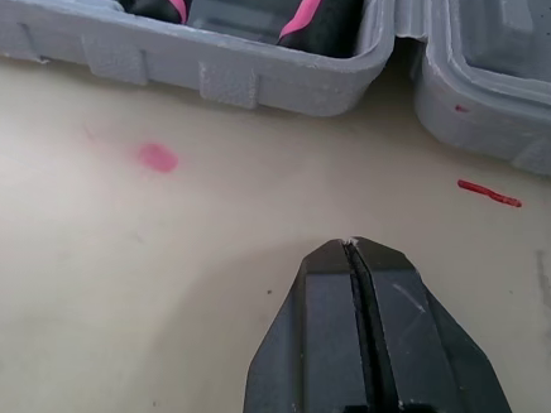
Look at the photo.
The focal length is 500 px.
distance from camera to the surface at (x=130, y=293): 4 inches
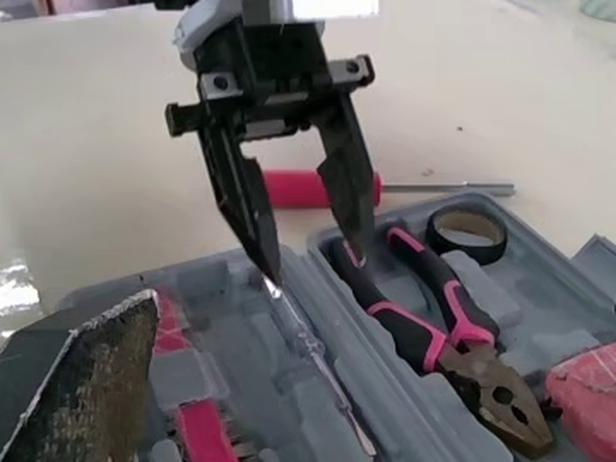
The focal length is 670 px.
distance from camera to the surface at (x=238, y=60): 11 inches
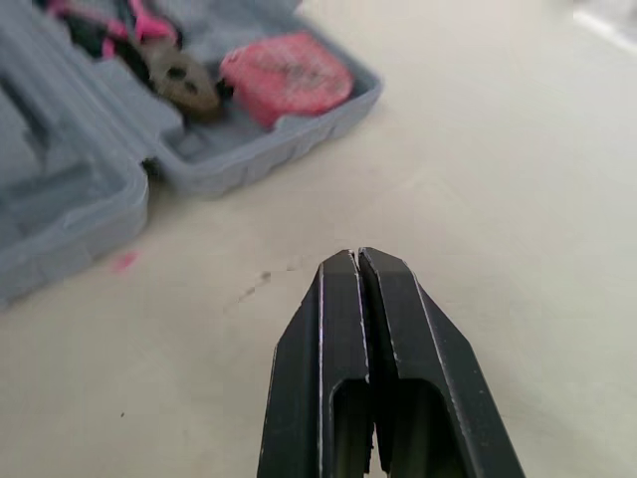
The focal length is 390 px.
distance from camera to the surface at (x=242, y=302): 6 inches
